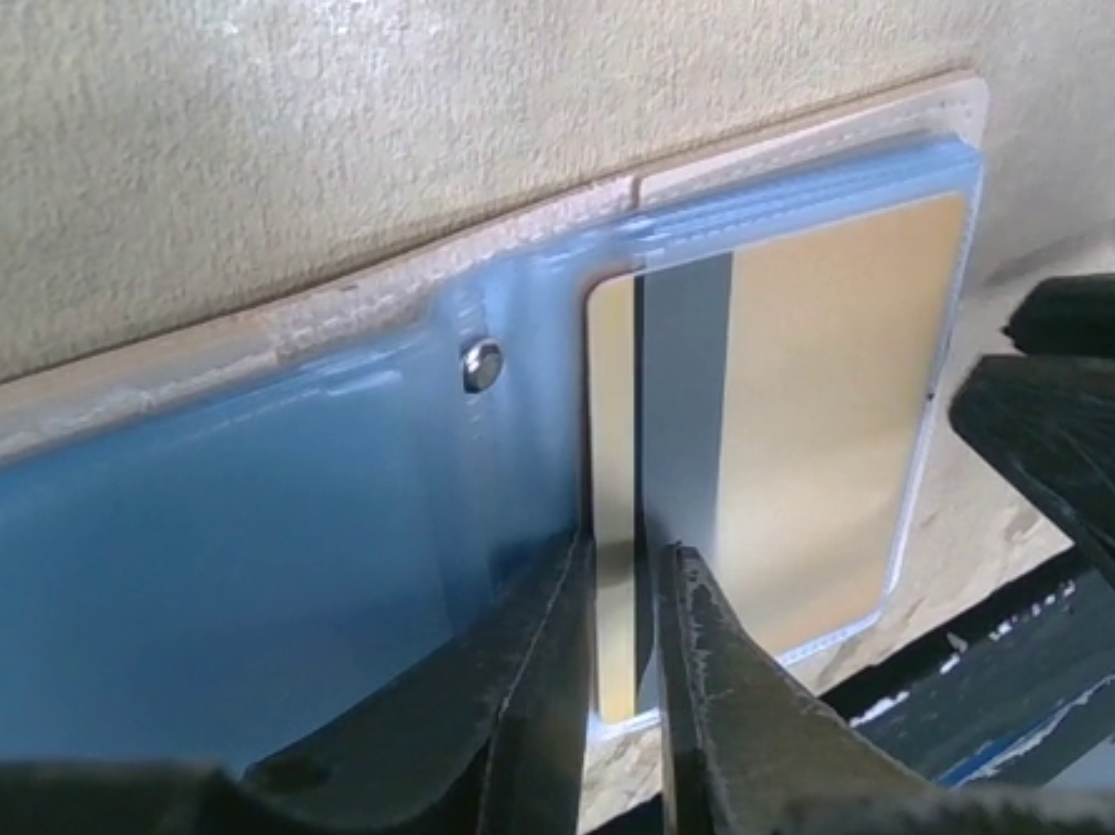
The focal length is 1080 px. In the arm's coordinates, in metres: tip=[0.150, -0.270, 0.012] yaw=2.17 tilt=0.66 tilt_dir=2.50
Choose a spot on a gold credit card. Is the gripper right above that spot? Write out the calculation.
Gold credit card: pixel (762, 344)
Spot straight below the gripper: (620, 560)
Offset right in the picture ≈ 0.022 m
Offset up in the picture ≈ 0.027 m
Picture right, in the arm's axes = (cos(yaw), sin(yaw)) = (cos(2.17), sin(2.17)) = (-0.564, 0.826)
Picture up, in the arm's axes = (-sin(yaw), cos(yaw)) = (-0.826, -0.564)
Move = offset right · picture right + offset up · picture up = 0.022 · (-0.564, 0.826) + 0.027 · (-0.826, -0.564) = (-0.035, 0.003) m
Goal = tip + move = (0.150, -0.270) + (-0.035, 0.003) = (0.115, -0.267) m
Length of the move = √((-0.035)² + 0.003²) = 0.035 m
Lined up (within 0.02 m)? 0.035 ≥ 0.02, so no
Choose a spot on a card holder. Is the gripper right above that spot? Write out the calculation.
Card holder: pixel (159, 590)
Spot straight below the gripper: (620, 560)
Offset right in the picture ≈ -0.054 m
Offset up in the picture ≈ 0.027 m (measured in the arm's xy plane; from this camera angle, the point appears below the landing spot)
Picture right, in the arm's axes = (cos(yaw), sin(yaw)) = (cos(2.17), sin(2.17)) = (-0.564, 0.826)
Picture up, in the arm's axes = (-sin(yaw), cos(yaw)) = (-0.826, -0.564)
Move = offset right · picture right + offset up · picture up = -0.054 · (-0.564, 0.826) + 0.027 · (-0.826, -0.564) = (0.008, -0.060) m
Goal = tip + move = (0.150, -0.270) + (0.008, -0.060) = (0.158, -0.330) m
Length of the move = √(0.008² + (-0.060)²) = 0.061 m
Lined up (within 0.02 m)? 0.061 ≥ 0.02, so no
